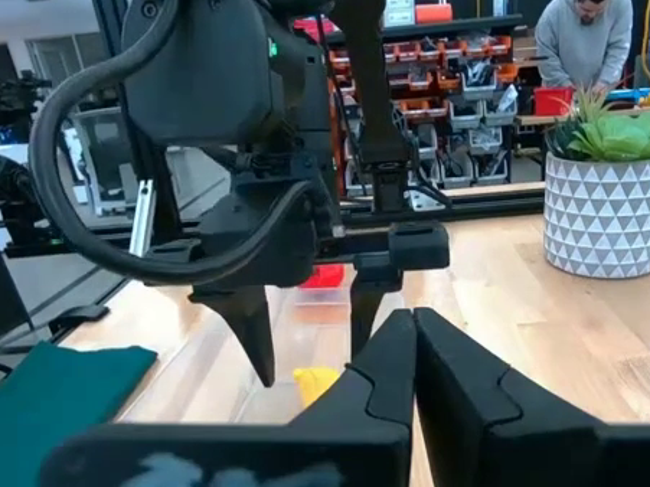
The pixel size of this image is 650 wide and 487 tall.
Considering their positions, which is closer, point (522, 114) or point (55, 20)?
point (522, 114)

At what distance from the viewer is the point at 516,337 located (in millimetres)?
401

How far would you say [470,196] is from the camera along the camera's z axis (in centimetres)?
75.4

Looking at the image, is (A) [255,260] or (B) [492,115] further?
(B) [492,115]

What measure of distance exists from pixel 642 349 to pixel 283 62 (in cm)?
35.4

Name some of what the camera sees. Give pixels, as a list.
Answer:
- person (594, 43)

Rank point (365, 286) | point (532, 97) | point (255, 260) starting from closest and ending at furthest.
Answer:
1. point (255, 260)
2. point (365, 286)
3. point (532, 97)

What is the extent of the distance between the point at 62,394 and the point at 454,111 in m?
2.12

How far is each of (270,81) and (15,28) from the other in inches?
211.32

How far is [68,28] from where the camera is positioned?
4.37 meters

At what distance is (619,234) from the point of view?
450mm

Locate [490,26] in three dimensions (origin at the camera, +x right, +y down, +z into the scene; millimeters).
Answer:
(749, -980, 2046)

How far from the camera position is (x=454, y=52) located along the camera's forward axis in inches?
82.32

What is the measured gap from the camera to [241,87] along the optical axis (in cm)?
18.5

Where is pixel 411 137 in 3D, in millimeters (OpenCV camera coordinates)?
(130, -158, 690)

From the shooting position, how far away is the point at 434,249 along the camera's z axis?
255 millimetres

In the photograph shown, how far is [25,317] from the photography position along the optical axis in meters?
2.68
